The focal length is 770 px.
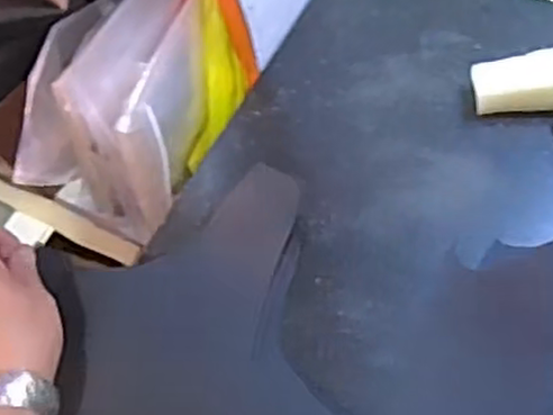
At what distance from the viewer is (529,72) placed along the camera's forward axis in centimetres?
47.5

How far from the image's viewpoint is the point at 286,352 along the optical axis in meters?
0.438

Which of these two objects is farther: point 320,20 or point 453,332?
point 320,20

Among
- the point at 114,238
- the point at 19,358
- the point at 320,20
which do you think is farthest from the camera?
the point at 114,238

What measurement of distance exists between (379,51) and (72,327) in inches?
10.28

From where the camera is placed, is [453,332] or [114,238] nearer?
[453,332]

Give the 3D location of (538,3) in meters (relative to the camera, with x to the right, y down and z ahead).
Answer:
(0.187, -0.145, 0.520)

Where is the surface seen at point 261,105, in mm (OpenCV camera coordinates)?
(-10, -71, 538)

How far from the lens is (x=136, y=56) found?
501 millimetres

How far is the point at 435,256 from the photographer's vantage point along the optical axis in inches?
17.62

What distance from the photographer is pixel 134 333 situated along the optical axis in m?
0.453

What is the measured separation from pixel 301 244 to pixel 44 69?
21.7 cm

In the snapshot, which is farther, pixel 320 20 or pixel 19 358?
pixel 320 20

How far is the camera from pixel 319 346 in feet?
1.436

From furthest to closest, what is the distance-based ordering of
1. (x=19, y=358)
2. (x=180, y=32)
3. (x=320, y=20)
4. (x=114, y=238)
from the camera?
(x=114, y=238) > (x=320, y=20) > (x=180, y=32) > (x=19, y=358)

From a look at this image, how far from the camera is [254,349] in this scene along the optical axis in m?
0.441

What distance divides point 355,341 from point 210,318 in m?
0.081

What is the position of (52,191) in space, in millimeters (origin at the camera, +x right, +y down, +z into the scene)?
(-199, -17, 750)

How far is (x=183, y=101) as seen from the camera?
53.8 cm

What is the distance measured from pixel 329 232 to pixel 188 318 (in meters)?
0.094

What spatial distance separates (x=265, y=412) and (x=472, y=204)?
166mm

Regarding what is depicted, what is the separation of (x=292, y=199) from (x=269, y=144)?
0.072m

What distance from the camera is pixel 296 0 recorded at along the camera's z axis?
0.575 metres
